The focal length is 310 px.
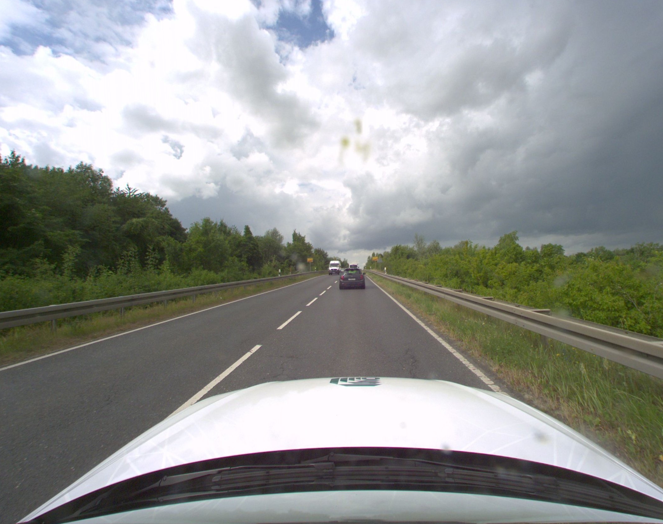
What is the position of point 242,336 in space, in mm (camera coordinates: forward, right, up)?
(6942, -1940, -1647)

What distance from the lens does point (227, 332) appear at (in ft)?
24.2

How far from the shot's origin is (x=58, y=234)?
2175cm

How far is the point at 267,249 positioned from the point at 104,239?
3083 centimetres

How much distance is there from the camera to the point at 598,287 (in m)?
6.20

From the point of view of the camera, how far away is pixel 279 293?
18.7 meters

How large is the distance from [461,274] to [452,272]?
18.6 inches

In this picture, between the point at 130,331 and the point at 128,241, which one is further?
the point at 128,241

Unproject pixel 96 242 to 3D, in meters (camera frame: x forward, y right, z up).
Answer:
(31.13, -22.63, 1.88)

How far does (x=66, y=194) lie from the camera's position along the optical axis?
85.2ft

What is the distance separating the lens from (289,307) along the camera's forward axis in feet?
38.4

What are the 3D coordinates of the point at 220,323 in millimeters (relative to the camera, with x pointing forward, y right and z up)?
(8673, -3027, -1664)

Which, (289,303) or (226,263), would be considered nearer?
(289,303)

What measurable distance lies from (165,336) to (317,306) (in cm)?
562

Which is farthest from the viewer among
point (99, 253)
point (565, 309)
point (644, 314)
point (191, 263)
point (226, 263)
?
point (99, 253)

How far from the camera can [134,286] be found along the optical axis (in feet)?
44.4

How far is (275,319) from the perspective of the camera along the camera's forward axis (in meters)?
8.89

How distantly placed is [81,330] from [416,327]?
764 centimetres

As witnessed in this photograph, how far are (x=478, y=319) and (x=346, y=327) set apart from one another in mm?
3060

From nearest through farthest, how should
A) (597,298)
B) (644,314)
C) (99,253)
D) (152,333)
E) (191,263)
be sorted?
(644,314) < (597,298) < (152,333) < (191,263) < (99,253)

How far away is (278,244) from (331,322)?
54.3 meters

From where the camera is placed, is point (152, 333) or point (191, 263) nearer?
point (152, 333)

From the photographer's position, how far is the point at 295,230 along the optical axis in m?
64.6
